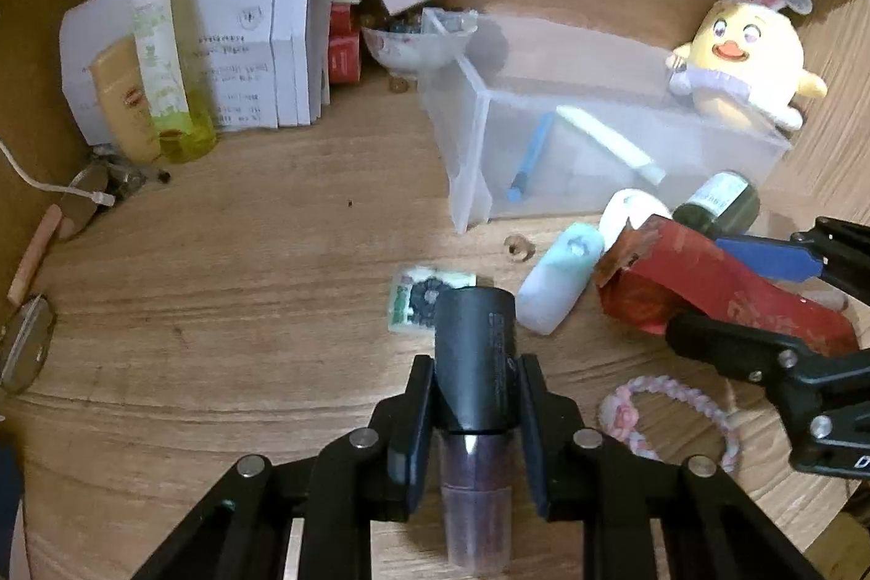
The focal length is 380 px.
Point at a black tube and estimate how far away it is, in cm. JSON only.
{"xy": [476, 372], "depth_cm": 10.4}
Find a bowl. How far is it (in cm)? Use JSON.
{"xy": [410, 45], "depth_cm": 26.5}
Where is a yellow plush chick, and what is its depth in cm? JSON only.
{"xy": [746, 58], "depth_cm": 28.9}
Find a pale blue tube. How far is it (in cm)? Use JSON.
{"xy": [558, 280], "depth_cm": 16.7}
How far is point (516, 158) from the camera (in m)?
0.171
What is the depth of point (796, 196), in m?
0.316
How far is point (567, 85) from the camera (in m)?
0.307
